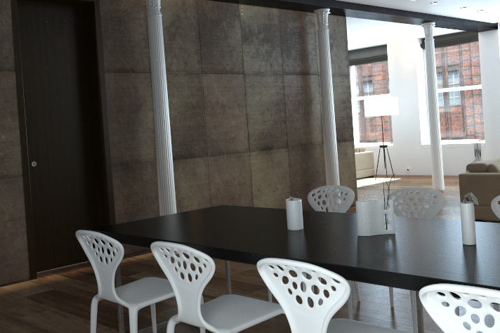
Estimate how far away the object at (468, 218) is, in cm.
283.4
